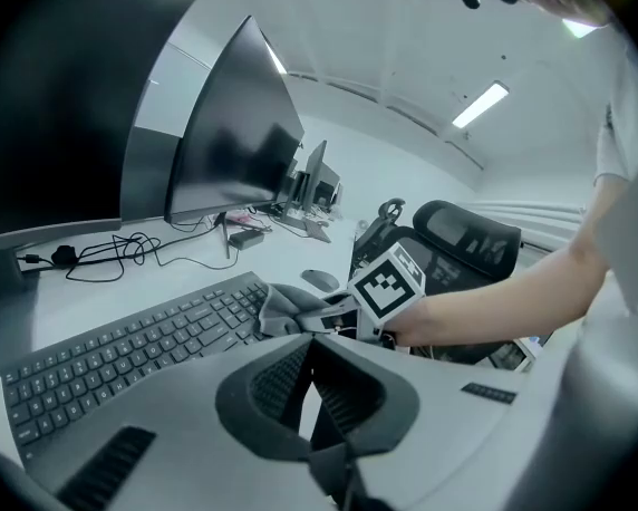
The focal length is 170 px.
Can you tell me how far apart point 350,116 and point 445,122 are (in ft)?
6.549

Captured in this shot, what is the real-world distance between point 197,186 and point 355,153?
12.288 ft

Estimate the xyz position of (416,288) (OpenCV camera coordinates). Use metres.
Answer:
(0.108, 0.037, 0.172)

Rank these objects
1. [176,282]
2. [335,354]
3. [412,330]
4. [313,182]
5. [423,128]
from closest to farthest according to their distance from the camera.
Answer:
[335,354], [412,330], [176,282], [313,182], [423,128]

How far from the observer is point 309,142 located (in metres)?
3.316

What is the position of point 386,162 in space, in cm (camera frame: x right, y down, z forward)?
(143.8, -195.5, 316.3)

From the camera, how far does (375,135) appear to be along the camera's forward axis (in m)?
3.066

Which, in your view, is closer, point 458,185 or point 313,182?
point 313,182

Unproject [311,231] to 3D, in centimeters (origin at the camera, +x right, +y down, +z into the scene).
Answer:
(-4.0, -13.6, 94.2)

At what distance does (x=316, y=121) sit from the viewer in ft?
10.416

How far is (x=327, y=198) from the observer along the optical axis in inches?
72.37

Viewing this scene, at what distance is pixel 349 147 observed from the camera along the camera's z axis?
3215 millimetres

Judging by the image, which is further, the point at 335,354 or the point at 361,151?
the point at 361,151

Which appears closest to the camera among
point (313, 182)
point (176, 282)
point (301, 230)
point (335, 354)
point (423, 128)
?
point (335, 354)

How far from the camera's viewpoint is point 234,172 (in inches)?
13.71

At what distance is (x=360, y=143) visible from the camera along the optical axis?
3.156 meters

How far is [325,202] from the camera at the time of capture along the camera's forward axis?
6.140 ft

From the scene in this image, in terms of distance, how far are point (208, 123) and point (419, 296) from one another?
1.267 ft

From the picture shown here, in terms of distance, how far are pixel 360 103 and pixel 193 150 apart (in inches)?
172.35

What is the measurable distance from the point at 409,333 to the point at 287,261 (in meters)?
0.398

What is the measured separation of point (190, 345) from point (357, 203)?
364.6 cm

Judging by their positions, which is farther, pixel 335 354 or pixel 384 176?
pixel 384 176

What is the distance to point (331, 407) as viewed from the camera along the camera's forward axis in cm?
8.1
